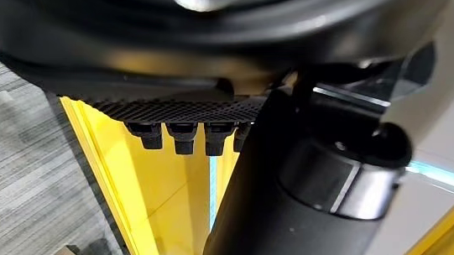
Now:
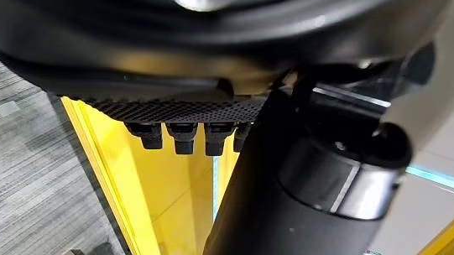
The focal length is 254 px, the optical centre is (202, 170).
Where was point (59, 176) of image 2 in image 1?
[53, 169]
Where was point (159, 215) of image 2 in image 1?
[156, 209]
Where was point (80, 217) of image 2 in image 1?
[75, 212]
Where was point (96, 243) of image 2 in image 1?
[92, 239]
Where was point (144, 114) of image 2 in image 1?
on the gripper
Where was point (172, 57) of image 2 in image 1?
on the gripper
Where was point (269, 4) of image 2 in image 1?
on the gripper
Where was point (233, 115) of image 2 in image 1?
on the gripper
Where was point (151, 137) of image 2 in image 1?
on the gripper
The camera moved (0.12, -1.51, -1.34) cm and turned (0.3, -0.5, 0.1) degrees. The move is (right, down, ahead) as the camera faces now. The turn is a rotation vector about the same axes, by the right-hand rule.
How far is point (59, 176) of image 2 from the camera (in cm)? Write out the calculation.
In image 1: (53, 169)
Lens distortion: small
Without the rotation = (53, 169) rotated by (-0.3, 0.5, -0.1) degrees = (56, 171)
Parallax in y = 171 - 176 = -5 px, too small to triangulate
Estimated depth ≈ 76.3 cm
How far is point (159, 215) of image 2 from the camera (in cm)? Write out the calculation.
In image 1: (156, 209)
Lens distortion: small
Without the rotation = (156, 209) rotated by (-0.3, 0.5, -0.1) degrees = (158, 210)
Parallax in y = 210 - 215 = -5 px, too small to triangulate
Estimated depth ≈ 86.9 cm
